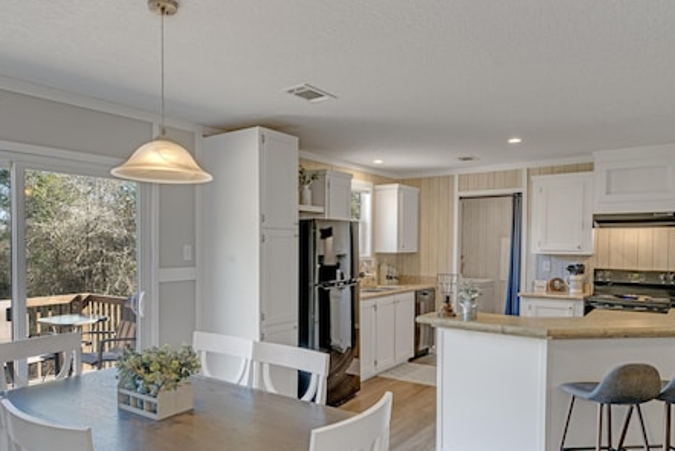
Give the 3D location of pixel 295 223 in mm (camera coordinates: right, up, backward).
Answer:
(-365, 7, -4094)

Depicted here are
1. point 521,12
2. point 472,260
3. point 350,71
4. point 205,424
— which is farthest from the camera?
point 472,260

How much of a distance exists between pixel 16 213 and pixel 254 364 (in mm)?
1772

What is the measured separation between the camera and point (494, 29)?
235 cm

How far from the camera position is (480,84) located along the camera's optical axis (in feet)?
10.3

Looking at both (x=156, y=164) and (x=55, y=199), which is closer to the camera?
(x=156, y=164)

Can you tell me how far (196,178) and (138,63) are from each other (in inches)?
37.6

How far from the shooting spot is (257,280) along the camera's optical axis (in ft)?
12.1

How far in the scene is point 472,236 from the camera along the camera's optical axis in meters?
7.40

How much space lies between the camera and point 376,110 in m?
3.70

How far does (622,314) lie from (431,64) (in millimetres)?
2347

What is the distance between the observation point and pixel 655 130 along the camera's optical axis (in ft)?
14.5

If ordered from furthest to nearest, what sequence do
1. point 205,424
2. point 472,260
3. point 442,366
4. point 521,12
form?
point 472,260
point 442,366
point 521,12
point 205,424

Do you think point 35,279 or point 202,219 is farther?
point 202,219

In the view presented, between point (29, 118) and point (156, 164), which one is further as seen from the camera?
point (29, 118)

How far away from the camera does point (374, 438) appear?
1.46 m

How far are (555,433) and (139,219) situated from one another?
322 cm

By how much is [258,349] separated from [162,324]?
1.50m

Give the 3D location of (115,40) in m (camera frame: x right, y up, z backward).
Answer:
(-1.09, 0.90, -2.36)

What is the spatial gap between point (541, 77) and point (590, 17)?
779 mm

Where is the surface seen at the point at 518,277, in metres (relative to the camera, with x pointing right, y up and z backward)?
(2.35, -0.70, -6.54)

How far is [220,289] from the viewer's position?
3887 mm

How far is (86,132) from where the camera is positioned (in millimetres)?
3262
